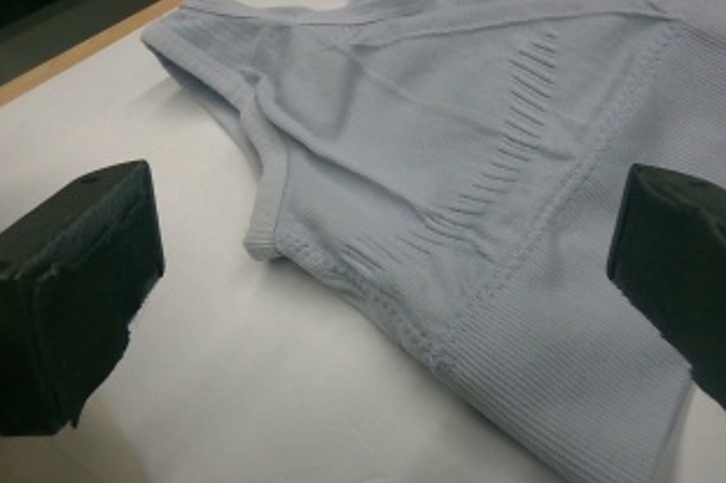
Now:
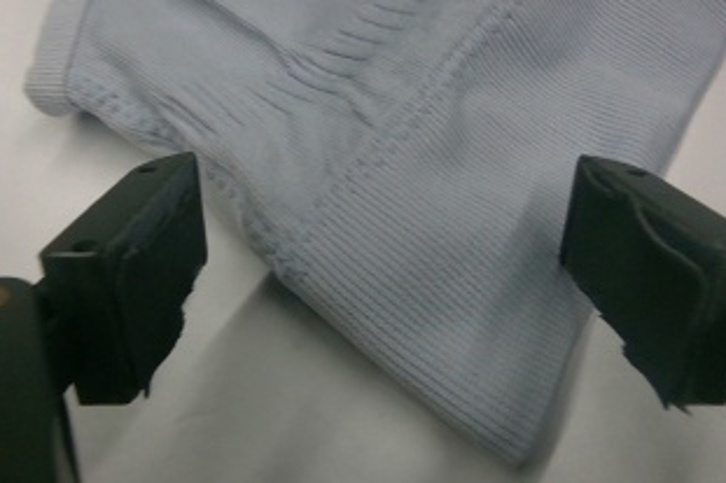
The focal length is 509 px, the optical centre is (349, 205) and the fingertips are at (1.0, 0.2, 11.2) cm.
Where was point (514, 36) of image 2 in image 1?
[592, 192]
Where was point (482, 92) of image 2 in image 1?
[572, 233]
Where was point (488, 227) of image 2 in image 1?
[587, 332]
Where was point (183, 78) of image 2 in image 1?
[356, 232]
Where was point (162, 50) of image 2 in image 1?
[338, 213]
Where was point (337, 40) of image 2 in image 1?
[459, 202]
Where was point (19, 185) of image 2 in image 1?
[232, 310]
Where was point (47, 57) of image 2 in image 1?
[261, 221]
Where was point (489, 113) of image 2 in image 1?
[579, 248]
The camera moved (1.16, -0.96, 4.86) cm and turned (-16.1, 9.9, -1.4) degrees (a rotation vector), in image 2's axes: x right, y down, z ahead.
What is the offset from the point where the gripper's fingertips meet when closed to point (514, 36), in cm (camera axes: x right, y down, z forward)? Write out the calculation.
In image 1: (592, 192)
Lens distortion: small, but there's too little parallax to triangulate reliably
Depth by eye ~ 12.4 cm
Right of the camera = (x - centre x) * depth / focal length = (514 - 349) * 12.4 / 509 = 4.0 cm
Down from the camera = (y - centre y) * depth / focal length = (36 - 205) * 12.4 / 509 = -4.1 cm
From the fingertips = (right, down, depth) - fingertips = (4.0, -4.1, 12.4) - (1.0, 0.2, 11.2) = (3.0, -4.3, 1.2) cm
If I closed now, would that point be between the fingertips? no
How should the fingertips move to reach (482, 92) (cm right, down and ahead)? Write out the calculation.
In image 1: (572, 233)
Lens distortion: small
Corrected for the turn = (572, 233) rotated by (16.1, -9.9, 1.4) degrees = (478, 94)
Shift in x = 478 - 482 = -4 px, too small to triangulate
Depth by eye ~ 12.0 cm
Right of the camera = (x - centre x) * depth / focal length = (482 - 349) * 12.0 / 509 = 3.1 cm
Down from the camera = (y - centre y) * depth / focal length = (92 - 205) * 12.0 / 509 = -2.7 cm
From the fingertips = (right, down, depth) - fingertips = (3.1, -2.7, 12.0) - (1.0, 0.2, 11.2) = (2.1, -2.9, 0.8) cm
If I closed now, would that point be between the fingertips? no
